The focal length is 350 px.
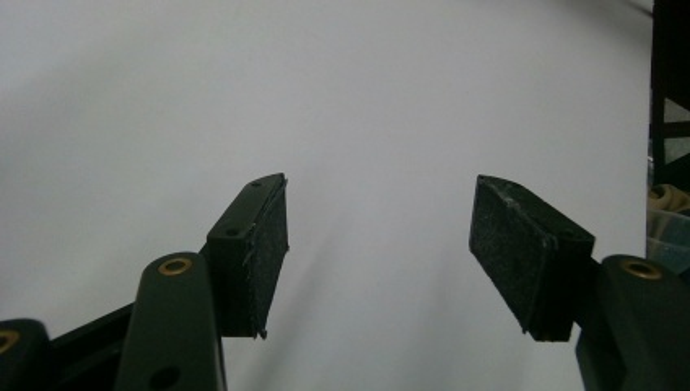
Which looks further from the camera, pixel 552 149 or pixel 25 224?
pixel 552 149

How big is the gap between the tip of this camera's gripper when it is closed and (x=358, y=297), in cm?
6.6

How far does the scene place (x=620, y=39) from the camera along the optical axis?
306 millimetres

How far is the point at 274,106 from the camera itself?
0.663 feet

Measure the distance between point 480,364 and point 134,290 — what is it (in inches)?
6.22

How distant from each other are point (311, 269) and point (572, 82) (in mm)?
250

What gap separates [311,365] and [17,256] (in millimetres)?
128

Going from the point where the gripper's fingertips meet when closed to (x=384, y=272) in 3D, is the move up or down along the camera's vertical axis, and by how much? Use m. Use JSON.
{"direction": "down", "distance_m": 0.030}

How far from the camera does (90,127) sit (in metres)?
0.17

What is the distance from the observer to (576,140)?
0.25 m

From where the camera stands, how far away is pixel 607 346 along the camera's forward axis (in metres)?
0.07

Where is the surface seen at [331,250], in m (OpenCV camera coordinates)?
(-0.007, 0.026, 0.173)

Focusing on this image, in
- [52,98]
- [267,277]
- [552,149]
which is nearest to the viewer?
[267,277]

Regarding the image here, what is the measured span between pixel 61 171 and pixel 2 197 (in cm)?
2.3

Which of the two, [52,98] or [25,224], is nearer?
[25,224]

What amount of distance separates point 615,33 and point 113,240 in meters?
0.41

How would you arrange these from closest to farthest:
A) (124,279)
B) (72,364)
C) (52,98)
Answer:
(72,364) → (124,279) → (52,98)

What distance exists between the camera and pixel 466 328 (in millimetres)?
171

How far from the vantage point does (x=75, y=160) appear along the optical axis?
0.16 meters

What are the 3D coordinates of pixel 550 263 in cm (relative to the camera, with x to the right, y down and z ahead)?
(4.2, 1.4, 7.2)

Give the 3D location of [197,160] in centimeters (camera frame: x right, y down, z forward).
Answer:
(-7.4, -1.8, 17.7)

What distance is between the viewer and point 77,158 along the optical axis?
0.17 meters

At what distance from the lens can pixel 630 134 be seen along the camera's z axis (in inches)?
10.28

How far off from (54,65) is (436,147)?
8.45 inches

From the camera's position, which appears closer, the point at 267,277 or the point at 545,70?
the point at 267,277

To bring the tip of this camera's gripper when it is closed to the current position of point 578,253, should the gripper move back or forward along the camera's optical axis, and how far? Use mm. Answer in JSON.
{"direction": "back", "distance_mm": 42}

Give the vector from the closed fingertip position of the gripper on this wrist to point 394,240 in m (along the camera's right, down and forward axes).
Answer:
(0.016, 0.016, 0.069)
